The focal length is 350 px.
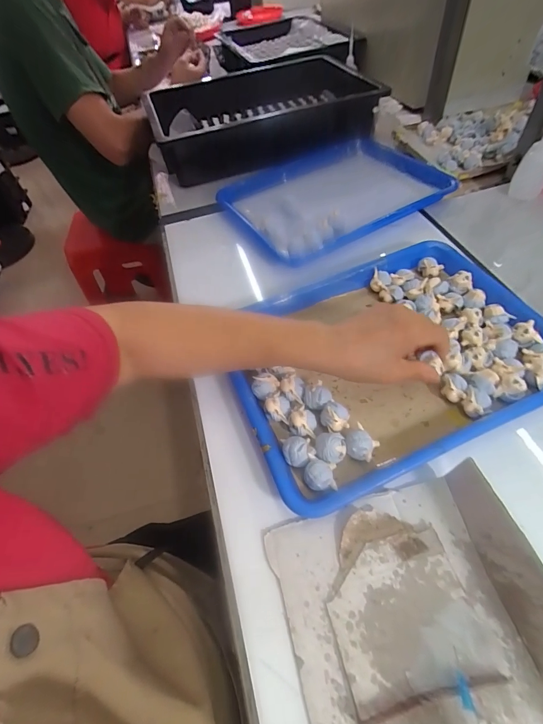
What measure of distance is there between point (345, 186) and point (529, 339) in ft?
1.278

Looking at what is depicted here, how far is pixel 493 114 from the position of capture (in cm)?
68.9

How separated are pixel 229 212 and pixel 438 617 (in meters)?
0.576

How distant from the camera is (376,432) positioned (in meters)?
0.341

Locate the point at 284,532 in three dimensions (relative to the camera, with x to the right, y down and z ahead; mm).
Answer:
(11, 145, 295)

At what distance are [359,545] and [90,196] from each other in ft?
3.465

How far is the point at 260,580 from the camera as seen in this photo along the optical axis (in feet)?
0.914

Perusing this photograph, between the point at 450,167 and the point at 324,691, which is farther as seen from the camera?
the point at 450,167

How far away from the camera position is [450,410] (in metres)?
0.349

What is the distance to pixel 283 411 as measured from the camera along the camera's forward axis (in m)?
0.348

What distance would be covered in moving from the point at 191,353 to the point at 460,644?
0.974 feet

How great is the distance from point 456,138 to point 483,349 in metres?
0.526

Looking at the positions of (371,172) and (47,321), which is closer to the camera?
(47,321)

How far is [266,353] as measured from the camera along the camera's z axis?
0.316 meters

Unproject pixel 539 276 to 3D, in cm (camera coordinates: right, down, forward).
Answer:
(35.3, -11.3, 45.8)

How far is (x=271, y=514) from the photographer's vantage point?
30.6 cm

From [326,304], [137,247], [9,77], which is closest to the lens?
[326,304]

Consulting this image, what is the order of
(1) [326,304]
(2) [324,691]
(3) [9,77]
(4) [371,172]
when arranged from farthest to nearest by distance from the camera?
1. (3) [9,77]
2. (4) [371,172]
3. (1) [326,304]
4. (2) [324,691]

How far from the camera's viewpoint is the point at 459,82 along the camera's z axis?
2.457 feet

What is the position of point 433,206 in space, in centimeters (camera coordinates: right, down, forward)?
(26.3, -25.3, 56.6)

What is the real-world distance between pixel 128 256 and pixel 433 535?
4.070ft

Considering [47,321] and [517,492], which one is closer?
[47,321]

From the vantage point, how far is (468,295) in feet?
1.372
